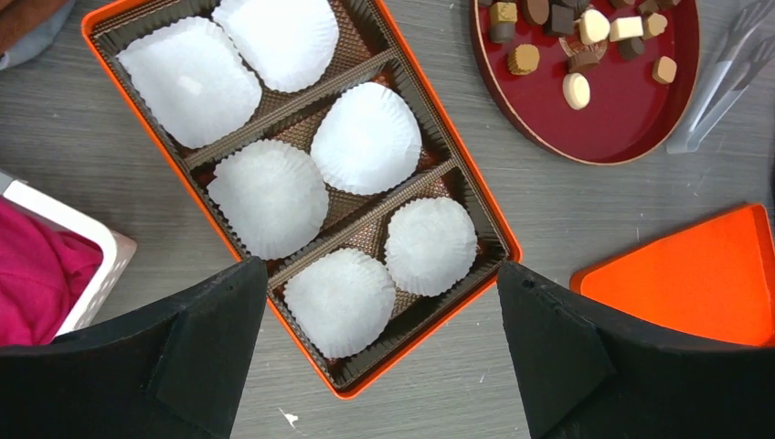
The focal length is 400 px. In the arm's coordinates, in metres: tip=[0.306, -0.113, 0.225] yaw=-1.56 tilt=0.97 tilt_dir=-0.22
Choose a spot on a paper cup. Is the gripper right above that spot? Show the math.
Paper cup: at (267, 187)
Spot straight below the gripper: (315, 257)
Gap right in the picture: about -0.035 m
Gap up in the picture: about 0.056 m
Picture right, in the arm's axes = (cos(yaw), sin(yaw)) = (cos(-1.56), sin(-1.56)) = (0.011, -1.000)
Picture up, in the arm's axes = (-sin(yaw), cos(yaw)) = (1.000, 0.011)
Move = gap right * picture right + gap up * picture up = -0.035 * (0.011, -1.000) + 0.056 * (1.000, 0.011) = (0.056, 0.036) m
Target = tip + move = (0.306, -0.113) + (0.056, 0.036) = (0.362, -0.077) m
Distance to move = sqrt(0.056^2 + 0.036^2) = 0.067 m
Lined up (within 0.02 m)? 0.067 >= 0.02, so no
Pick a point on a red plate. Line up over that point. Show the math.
Red plate: at (606, 134)
Spot straight below the gripper: (315, 257)
Gap right in the picture: about 0.332 m
Gap up in the picture: about 0.134 m
Picture right, in the arm's axes = (cos(yaw), sin(yaw)) = (cos(-1.56), sin(-1.56)) = (0.011, -1.000)
Picture up, in the arm's axes = (-sin(yaw), cos(yaw)) = (1.000, 0.011)
Move = gap right * picture right + gap up * picture up = 0.332 * (0.011, -1.000) + 0.134 * (1.000, 0.011) = (0.138, -0.331) m
Target = tip + move = (0.306, -0.113) + (0.138, -0.331) = (0.444, -0.444) m
Distance to move = sqrt(0.138^2 + (-0.331)^2) = 0.359 m
Lined up already (within 0.02 m)? 0.359 >= 0.02, so no
